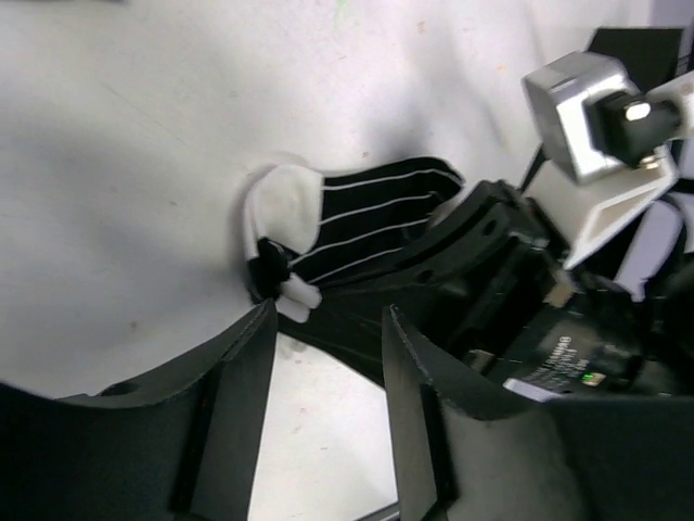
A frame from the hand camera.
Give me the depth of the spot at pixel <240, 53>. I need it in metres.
Somewhere near 0.160 metres.
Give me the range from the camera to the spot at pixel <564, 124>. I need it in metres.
Approximately 0.151 metres.
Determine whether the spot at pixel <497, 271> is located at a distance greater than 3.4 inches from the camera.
Yes.
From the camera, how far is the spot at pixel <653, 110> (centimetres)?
The depth is 14.0 centimetres.
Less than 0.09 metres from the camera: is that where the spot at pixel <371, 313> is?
No.
